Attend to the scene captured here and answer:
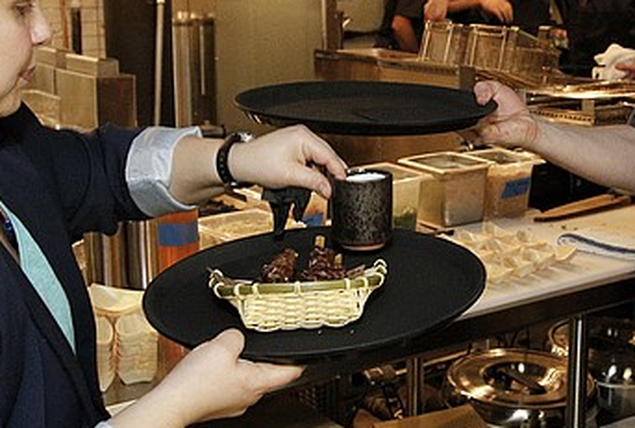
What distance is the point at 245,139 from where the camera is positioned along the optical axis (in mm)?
1765

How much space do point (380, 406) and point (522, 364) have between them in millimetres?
464

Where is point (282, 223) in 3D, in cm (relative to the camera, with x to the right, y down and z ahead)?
(-6, 1, 170)

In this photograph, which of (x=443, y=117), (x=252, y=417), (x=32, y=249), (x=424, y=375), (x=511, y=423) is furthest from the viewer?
(x=424, y=375)

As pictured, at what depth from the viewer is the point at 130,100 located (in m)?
4.72

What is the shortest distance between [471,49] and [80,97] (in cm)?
182

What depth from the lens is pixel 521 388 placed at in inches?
115

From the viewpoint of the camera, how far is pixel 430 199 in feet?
9.05

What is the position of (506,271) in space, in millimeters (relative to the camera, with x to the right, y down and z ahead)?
(450, 136, 2343)

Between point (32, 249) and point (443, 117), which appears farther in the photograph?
point (443, 117)

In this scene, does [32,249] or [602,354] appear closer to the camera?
[32,249]

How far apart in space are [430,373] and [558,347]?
0.49 metres

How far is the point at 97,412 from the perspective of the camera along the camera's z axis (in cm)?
133

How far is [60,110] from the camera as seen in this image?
4.91 meters

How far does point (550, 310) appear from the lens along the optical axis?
89.0 inches

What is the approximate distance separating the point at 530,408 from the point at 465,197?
63 centimetres

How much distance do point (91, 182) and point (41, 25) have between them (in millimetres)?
567

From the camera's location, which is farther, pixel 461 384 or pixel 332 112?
pixel 461 384

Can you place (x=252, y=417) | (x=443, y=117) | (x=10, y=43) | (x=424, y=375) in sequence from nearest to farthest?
(x=10, y=43)
(x=443, y=117)
(x=252, y=417)
(x=424, y=375)

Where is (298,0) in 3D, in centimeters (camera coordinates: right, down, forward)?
(-11, -125, 573)

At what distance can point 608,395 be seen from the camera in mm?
2809

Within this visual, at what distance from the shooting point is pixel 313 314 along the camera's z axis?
1453 millimetres

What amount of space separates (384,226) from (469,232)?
98 cm
